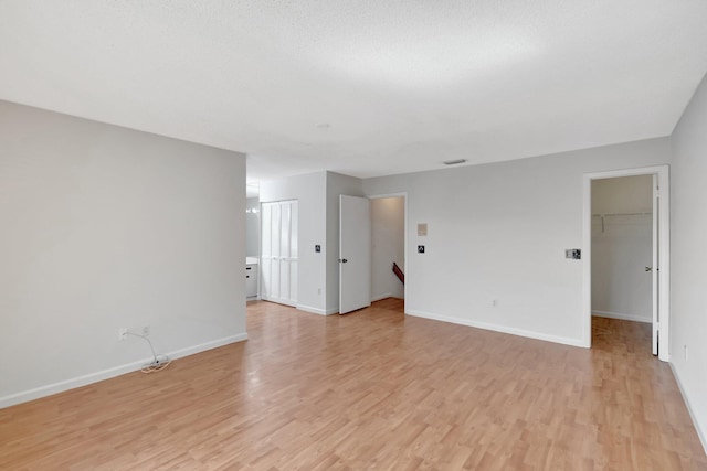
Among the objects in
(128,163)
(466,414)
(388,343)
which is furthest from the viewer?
(388,343)

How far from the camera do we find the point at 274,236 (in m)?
6.43

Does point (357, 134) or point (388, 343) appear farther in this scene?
point (388, 343)

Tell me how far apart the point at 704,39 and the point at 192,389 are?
4.29 m

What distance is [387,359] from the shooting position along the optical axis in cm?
362

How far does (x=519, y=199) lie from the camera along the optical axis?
14.8 ft

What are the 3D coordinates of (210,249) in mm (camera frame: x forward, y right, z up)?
(3938, -1735, -174)

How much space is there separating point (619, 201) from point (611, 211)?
0.19 meters

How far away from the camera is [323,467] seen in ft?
6.34

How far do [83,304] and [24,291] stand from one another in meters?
0.42

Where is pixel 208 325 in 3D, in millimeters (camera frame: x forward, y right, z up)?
(3910, -1750, -1091)

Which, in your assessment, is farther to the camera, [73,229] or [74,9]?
[73,229]

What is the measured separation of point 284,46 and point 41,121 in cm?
246

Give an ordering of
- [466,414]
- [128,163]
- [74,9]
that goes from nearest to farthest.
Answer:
[74,9]
[466,414]
[128,163]

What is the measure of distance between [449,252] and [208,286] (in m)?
3.51

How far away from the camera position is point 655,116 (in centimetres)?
292

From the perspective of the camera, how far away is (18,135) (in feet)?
8.75

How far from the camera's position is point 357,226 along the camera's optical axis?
5.87 meters

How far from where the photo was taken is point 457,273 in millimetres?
5062

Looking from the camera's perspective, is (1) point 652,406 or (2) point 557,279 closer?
(1) point 652,406

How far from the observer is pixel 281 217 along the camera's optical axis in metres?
6.29

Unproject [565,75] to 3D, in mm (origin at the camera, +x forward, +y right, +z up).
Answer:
(2150, 1401, 1061)

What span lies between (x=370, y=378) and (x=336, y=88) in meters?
2.59
